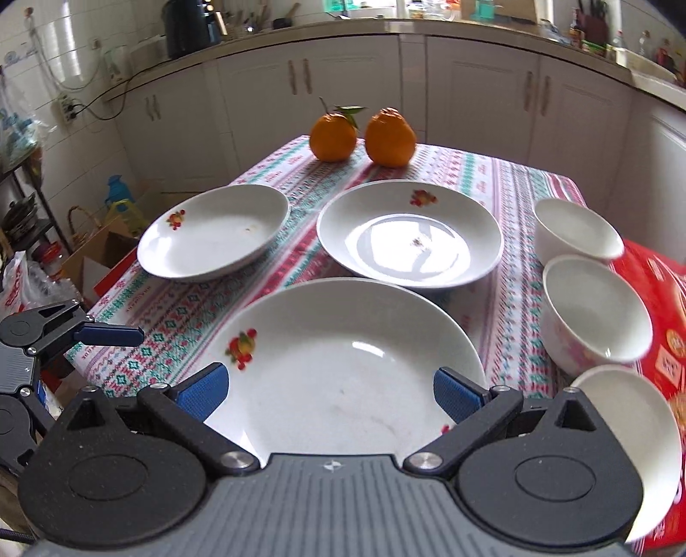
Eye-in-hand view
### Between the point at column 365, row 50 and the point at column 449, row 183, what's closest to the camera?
the point at column 449, row 183

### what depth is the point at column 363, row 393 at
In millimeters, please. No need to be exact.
203 mm

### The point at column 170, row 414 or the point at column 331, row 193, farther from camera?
the point at column 331, row 193

